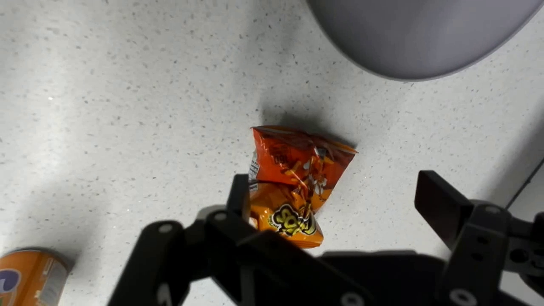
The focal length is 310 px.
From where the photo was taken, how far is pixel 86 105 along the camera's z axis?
0.227 meters

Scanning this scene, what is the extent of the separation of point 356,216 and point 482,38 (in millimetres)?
220

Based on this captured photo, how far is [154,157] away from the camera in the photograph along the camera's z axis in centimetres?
26.1

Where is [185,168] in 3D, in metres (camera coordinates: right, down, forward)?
(-0.078, 0.013, 0.275)

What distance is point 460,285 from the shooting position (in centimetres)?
7.3

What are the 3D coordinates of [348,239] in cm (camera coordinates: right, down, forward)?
(9.2, 10.7, 38.6)

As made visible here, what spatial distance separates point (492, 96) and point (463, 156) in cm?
7.3

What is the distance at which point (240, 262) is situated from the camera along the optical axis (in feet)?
0.316

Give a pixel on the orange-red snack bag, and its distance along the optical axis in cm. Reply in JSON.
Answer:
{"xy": [297, 182], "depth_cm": 25.2}

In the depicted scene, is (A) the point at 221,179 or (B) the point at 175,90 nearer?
(B) the point at 175,90

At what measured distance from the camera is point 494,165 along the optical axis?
390 millimetres

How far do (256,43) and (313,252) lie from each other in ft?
0.826

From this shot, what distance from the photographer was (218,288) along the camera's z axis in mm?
366

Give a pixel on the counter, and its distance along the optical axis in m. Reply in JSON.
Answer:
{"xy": [127, 106], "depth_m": 0.235}

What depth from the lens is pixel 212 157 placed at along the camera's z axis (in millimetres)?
276

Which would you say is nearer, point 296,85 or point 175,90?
point 175,90

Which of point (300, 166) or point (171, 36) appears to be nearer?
point (171, 36)

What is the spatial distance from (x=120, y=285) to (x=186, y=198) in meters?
0.211

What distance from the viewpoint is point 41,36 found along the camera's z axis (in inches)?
7.85
